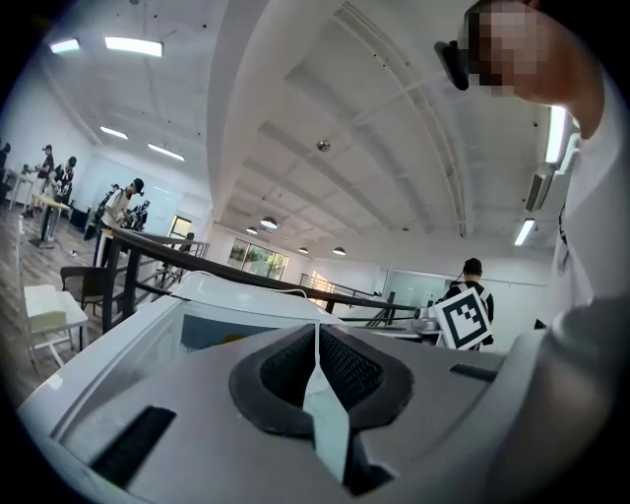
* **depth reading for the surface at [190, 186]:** 3.97 m
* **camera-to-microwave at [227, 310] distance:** 0.27 m
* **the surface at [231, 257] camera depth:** 5.90 m
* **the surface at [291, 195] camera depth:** 5.09 m
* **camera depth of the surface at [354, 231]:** 6.70 m
